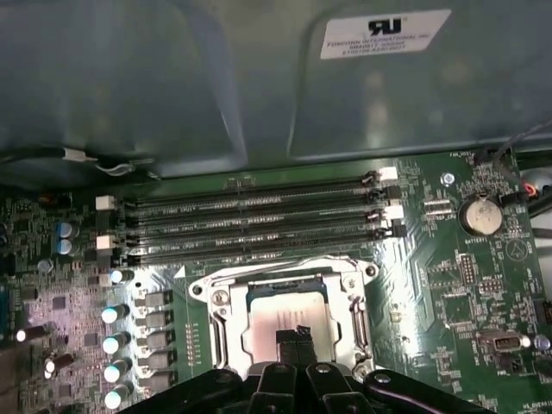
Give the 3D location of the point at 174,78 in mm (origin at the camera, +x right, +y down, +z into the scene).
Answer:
(-29, -39, 101)

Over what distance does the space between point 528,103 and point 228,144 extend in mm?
131

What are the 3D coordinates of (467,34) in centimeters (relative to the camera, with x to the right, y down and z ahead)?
(5.2, -4.7, 9.0)

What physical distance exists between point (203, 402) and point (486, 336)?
0.159 metres

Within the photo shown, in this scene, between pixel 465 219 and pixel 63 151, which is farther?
pixel 465 219

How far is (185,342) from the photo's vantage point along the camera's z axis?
0.592 feet

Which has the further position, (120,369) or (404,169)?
(404,169)

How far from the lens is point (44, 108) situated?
11.0cm

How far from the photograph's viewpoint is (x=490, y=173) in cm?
19.7

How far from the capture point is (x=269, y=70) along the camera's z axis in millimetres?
99

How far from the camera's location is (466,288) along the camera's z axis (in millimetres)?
187

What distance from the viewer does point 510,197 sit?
18.9cm

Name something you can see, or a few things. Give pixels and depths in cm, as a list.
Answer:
- socket (292, 323): 17.7 cm
- green board (482, 285): 18.7 cm
- chip (264, 324): 17.5 cm
- coin battery (479, 215): 18.7 cm

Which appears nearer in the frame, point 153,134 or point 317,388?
point 317,388

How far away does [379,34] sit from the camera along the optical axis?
0.285ft

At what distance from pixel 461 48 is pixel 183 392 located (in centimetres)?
12.6

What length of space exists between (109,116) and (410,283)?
0.544 feet

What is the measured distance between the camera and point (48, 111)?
0.113m
